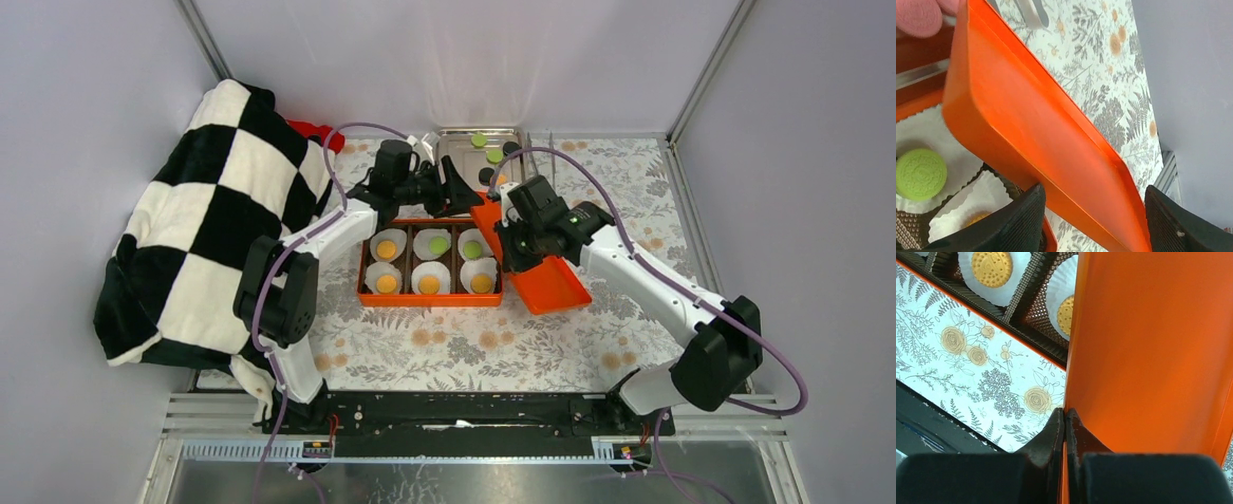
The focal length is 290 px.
How far must the end effector move forward until its tips are level with the lid at pixel 1036,135 (centimeters)?
Answer:
The lid at pixel 1036,135: 6.1 cm.
What advance is still needed to bring the fingertips level with the green cookie at pixel 918,174 (centimeters)?
Answer:
It's 5.4 cm.
In this wrist-cam shot, is the lid at pixel 1036,135 on the left or the right side of the fingers?
Answer:
Easy: left.
Test item: indicate whether the green cookie at pixel 918,174 is located left or right of the gripper.
Answer:
Left, no doubt.
